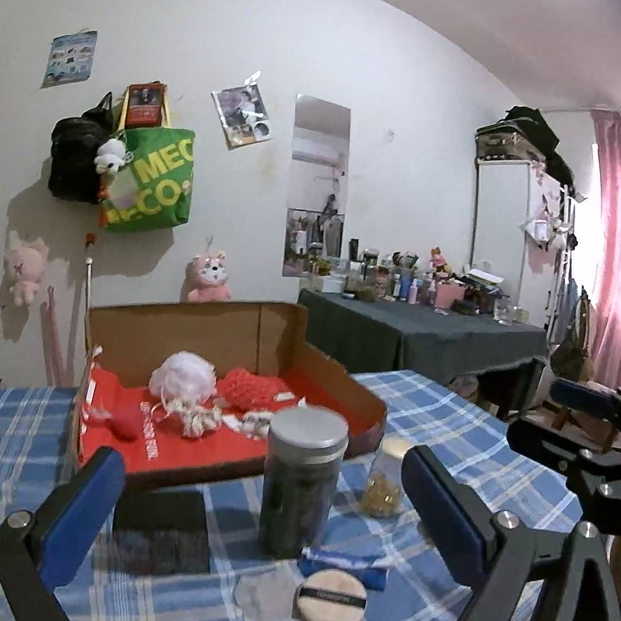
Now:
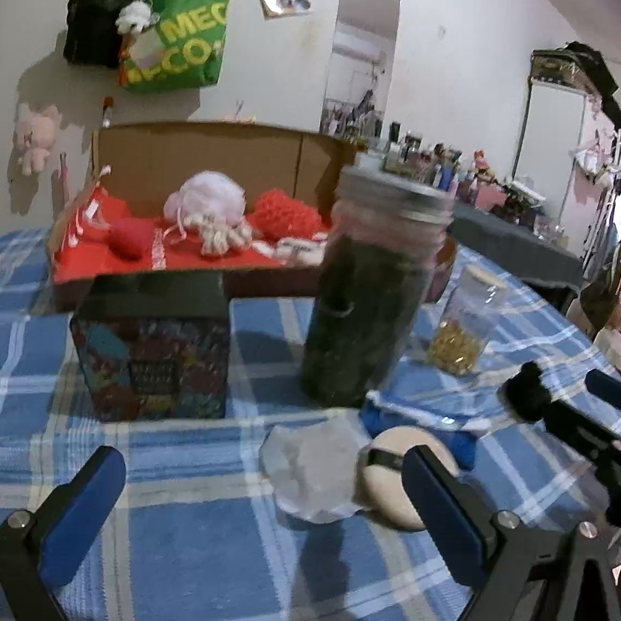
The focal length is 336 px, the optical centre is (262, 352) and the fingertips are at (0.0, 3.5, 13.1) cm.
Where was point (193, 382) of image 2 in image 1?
[188, 556]
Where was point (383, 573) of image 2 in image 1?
out of view
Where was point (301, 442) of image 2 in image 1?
[258, 585]
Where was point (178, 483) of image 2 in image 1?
[184, 612]
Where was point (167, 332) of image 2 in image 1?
[170, 535]
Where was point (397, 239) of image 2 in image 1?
[308, 466]
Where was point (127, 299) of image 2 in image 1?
[144, 515]
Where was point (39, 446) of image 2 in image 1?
[95, 594]
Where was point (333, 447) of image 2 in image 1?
[279, 586]
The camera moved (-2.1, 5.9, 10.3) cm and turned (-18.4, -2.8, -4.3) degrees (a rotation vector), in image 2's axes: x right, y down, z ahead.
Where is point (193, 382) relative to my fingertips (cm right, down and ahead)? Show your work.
In image 1: (188, 556)
Lens distortion: too large to triangulate
Depth by eye ≈ 15.1 cm
Right of the camera = (x − centre x) × depth / focal length = (193 − 262) × 15.1 / 336 = -3.1 cm
Down from the camera = (y − centre y) × depth / focal length = (382 − 352) × 15.1 / 336 = 1.3 cm
From the fingertips = (right, down, depth) − fingertips = (-3.1, 1.3, 15.1) − (0.0, 3.5, 13.1) = (-3.1, -2.2, 2.0) cm
Is that point where the fingertips would close? no
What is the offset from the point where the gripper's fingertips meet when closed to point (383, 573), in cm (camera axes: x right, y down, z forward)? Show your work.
In image 1: out of view, so can't triangulate
Depth by eye ≈ 11.2 cm
Right of the camera ≈ 5.1 cm
Down from the camera ≈ 9.2 cm
From the fingertips = (right, down, depth) − fingertips = (5.1, 9.2, 11.2) − (0.0, 3.5, 13.1) = (5.1, 5.7, -1.9) cm
Is that point where the fingertips would close? no
